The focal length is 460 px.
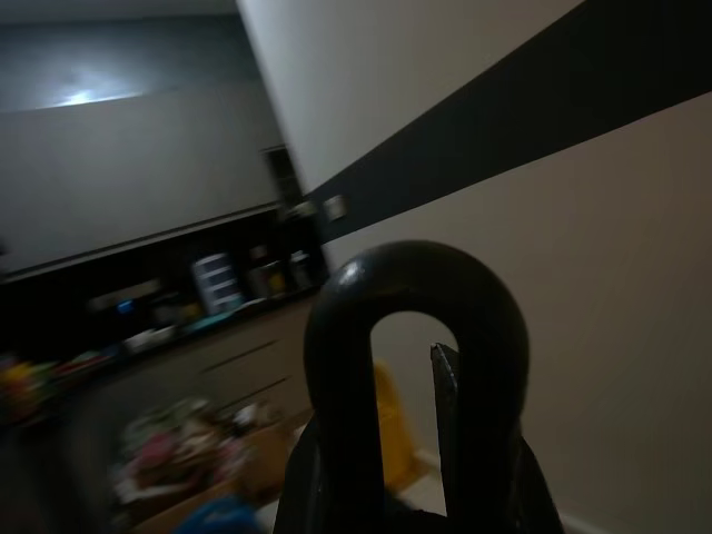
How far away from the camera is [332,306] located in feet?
0.22

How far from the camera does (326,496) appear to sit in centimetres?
7.2

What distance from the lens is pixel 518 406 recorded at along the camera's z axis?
2.55 inches

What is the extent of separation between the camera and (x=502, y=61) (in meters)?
0.89

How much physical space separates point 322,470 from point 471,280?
41 millimetres

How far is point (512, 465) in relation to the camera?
0.223 feet

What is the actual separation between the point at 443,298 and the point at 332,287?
1.9cm

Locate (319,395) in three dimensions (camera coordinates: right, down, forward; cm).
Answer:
(-0.6, 2.1, 7.2)

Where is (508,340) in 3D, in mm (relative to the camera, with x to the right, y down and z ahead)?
(19, 9, 56)

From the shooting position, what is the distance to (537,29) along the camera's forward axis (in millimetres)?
812

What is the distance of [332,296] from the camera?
2.65 inches

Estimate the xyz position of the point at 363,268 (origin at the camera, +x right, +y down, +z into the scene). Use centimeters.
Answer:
(0.1, 0.0, 6.4)

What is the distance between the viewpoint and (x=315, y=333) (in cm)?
7.0

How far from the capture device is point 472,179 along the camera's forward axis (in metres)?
1.04
